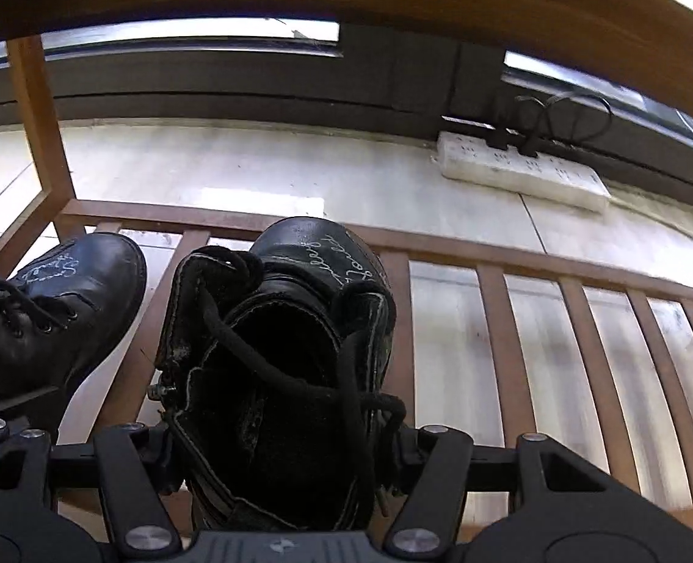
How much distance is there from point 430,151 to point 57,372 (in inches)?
19.68

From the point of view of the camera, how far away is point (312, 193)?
45.6 cm

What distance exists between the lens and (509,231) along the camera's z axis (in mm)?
452

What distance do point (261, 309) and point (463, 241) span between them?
251 millimetres

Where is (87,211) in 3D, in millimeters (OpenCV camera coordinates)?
(-202, -57, 316)

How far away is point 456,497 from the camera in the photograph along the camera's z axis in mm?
69

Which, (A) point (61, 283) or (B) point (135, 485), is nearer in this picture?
(B) point (135, 485)

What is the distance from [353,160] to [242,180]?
132mm

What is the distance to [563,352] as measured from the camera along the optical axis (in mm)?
339

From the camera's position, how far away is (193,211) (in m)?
0.327

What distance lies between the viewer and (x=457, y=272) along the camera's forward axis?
39.1cm

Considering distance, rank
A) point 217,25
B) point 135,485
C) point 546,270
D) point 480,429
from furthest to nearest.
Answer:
point 217,25 → point 546,270 → point 480,429 → point 135,485

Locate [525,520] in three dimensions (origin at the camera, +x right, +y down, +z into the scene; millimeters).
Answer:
(29, 36, 60)

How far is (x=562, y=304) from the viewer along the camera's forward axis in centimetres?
38.0

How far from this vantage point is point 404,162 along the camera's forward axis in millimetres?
524

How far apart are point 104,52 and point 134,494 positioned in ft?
2.011

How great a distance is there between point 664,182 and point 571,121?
205 mm

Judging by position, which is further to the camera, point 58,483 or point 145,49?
point 145,49

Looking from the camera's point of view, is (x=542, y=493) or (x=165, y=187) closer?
(x=542, y=493)

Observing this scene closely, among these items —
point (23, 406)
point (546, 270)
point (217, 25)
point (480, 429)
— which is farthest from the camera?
point (217, 25)

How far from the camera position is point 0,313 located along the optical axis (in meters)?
0.134

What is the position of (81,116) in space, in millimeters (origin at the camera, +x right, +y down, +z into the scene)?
(-372, -244, 545)

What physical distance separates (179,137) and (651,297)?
1.789 feet
